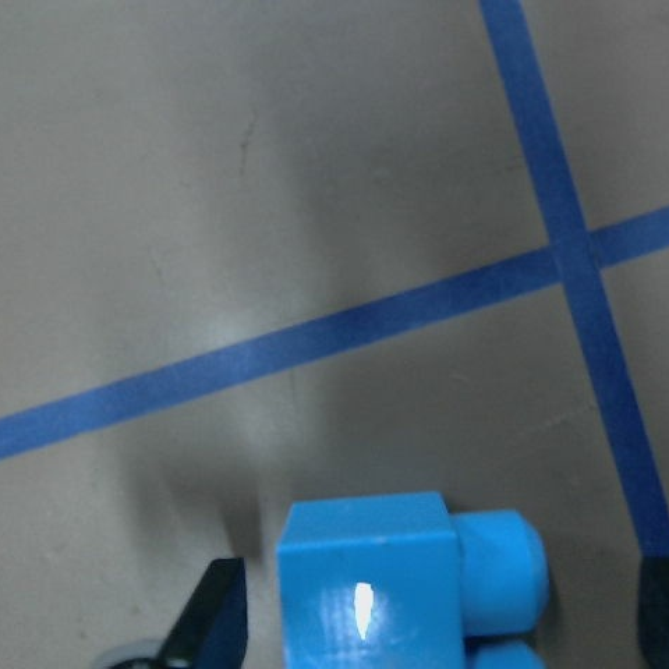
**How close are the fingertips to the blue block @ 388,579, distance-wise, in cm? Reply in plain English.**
The straight-line distance between the gripper tips and the blue block @ 388,579 is 3.1 cm.

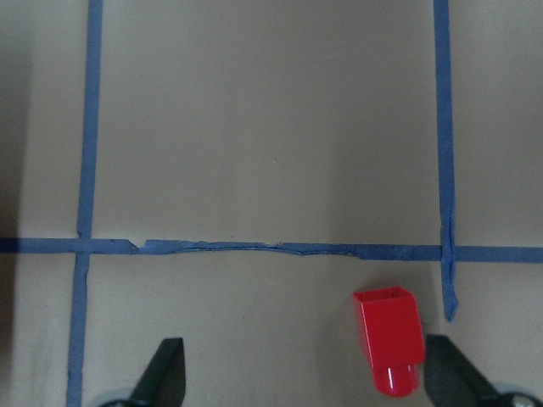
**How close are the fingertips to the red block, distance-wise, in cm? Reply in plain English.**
The straight-line distance between the gripper tips and the red block is 8.0 cm.

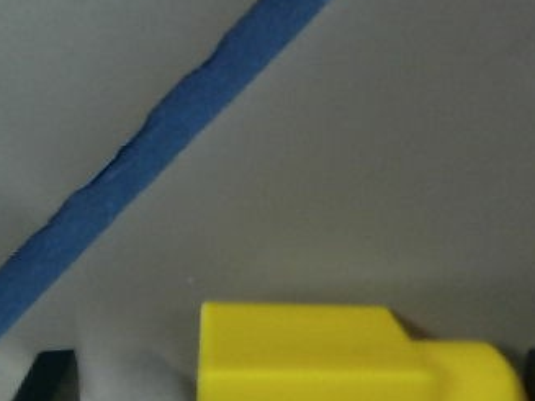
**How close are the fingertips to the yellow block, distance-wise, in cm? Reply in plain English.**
The straight-line distance between the gripper tips and the yellow block is 3.7 cm.

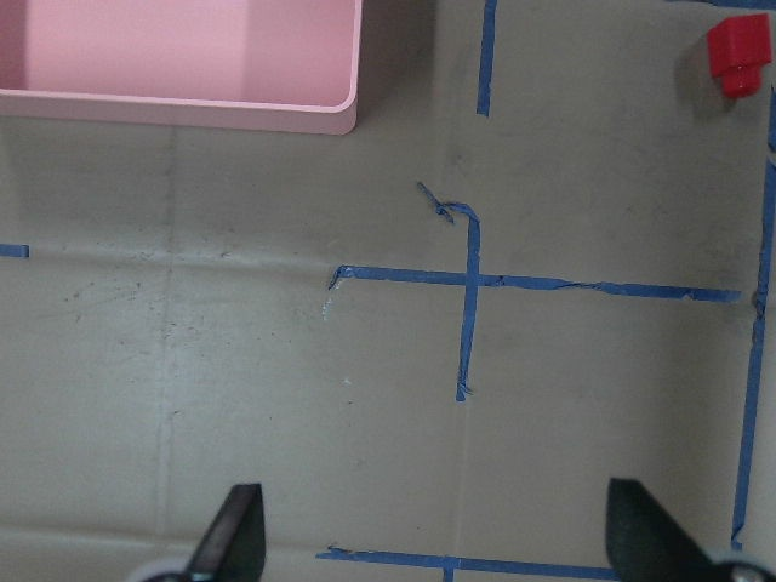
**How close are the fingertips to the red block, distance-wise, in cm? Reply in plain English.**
The straight-line distance between the gripper tips and the red block is 44.2 cm.

